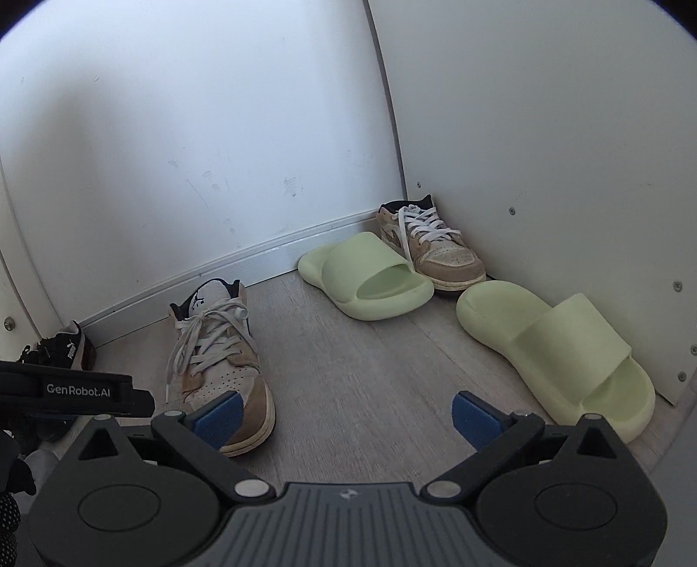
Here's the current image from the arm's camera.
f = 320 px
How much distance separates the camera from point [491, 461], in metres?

around 0.061 metres

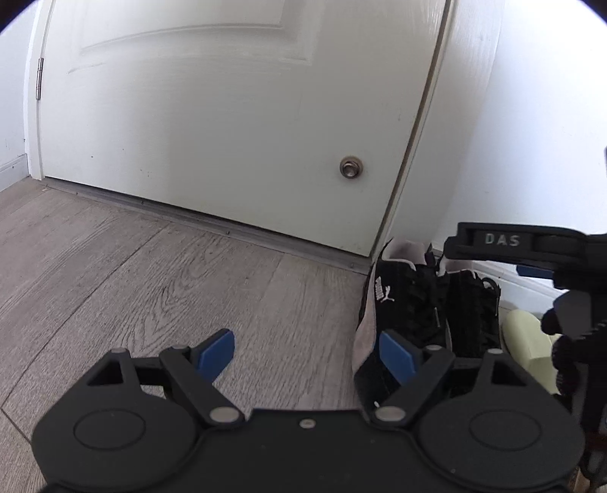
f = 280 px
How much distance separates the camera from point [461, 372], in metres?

around 0.081 metres

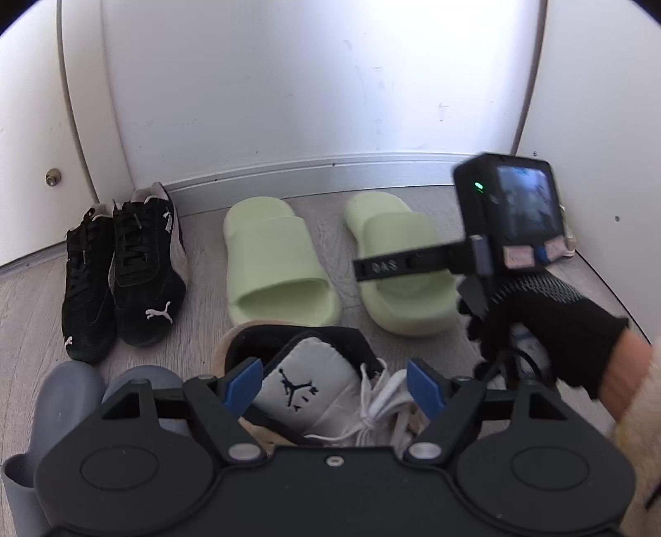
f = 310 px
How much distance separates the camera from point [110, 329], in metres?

around 0.261 metres

